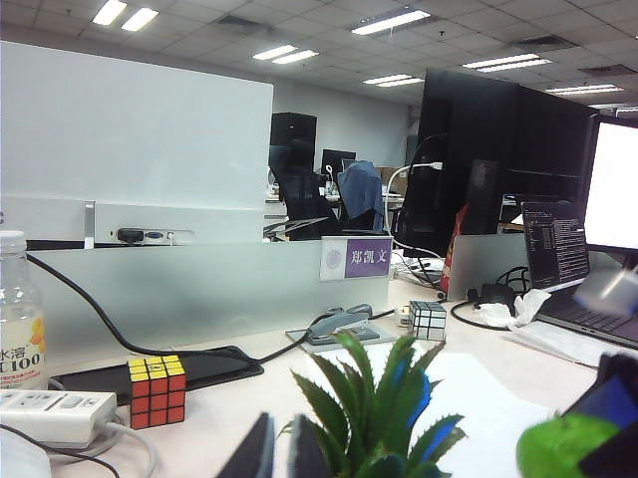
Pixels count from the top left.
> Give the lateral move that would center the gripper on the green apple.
Right 16.0 cm.
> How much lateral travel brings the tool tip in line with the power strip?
Left 24.8 cm.
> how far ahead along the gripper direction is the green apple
13.9 cm.
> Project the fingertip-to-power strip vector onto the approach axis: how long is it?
23.1 cm.
